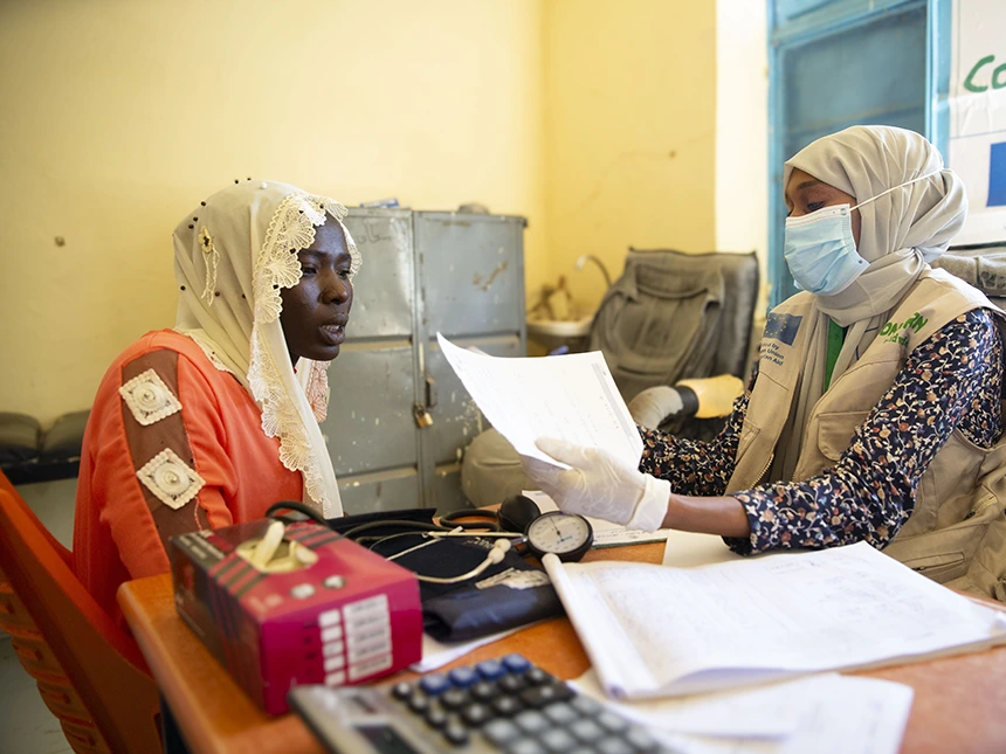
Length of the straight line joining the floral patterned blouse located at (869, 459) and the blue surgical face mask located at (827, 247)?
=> 313 millimetres.
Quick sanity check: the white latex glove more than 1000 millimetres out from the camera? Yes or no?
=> No.
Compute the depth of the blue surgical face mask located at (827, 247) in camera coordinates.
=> 1114 millimetres.
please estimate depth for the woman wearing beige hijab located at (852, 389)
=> 1028 millimetres.
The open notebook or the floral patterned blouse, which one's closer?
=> The open notebook.
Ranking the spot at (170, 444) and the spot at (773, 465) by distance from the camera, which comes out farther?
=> The spot at (773, 465).
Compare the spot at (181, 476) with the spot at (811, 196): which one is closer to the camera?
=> The spot at (181, 476).
